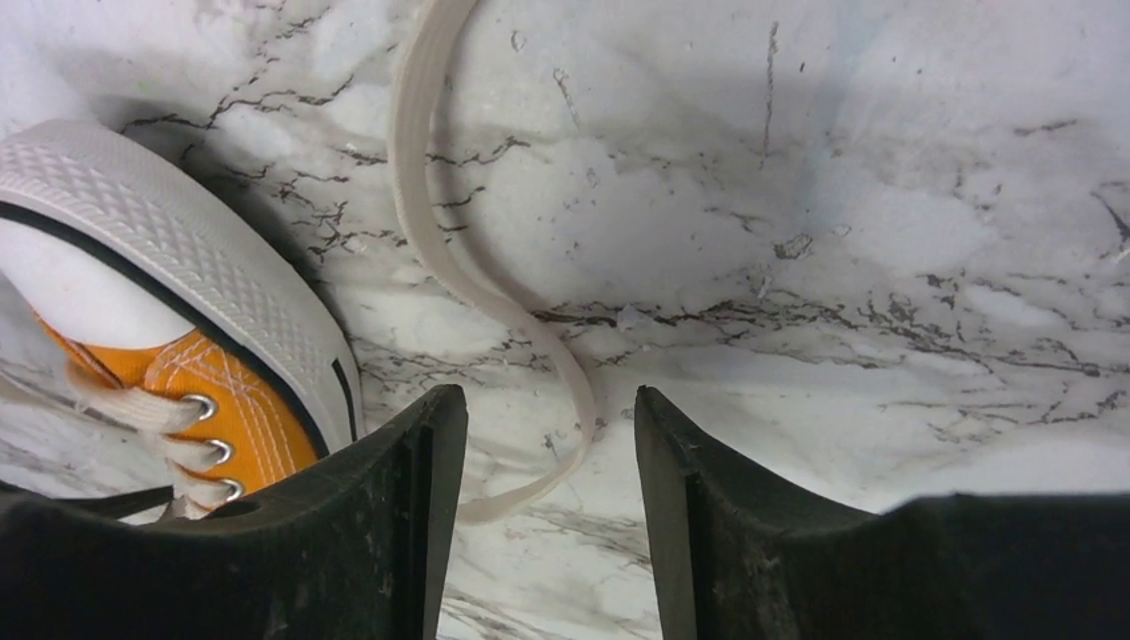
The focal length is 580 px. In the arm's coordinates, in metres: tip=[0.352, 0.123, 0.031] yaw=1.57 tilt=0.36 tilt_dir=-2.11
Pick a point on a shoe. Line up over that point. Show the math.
Shoe: at (193, 330)
Where the gripper would land: (565, 360)
Gap right in the image ≈ -0.085 m
Gap up in the image ≈ 0.019 m
Image right, in the arm's axes = (cos(yaw), sin(yaw)) = (cos(1.57), sin(1.57)) = (0.001, 1.000)
Image up, in the arm's axes = (-sin(yaw), cos(yaw)) = (-1.000, 0.001)
Move = gap right × image right + gap up × image up = -0.085 × (0.001, 1.000) + 0.019 × (-1.000, 0.001) = (-0.019, -0.085) m
Goal = tip + move = (0.352, 0.123) + (-0.019, -0.085) = (0.333, 0.038) m
Distance to move = √((-0.019)² + (-0.085)²) = 0.087 m
Already lined up (within 0.02 m)? 0.087 ≥ 0.02, so no
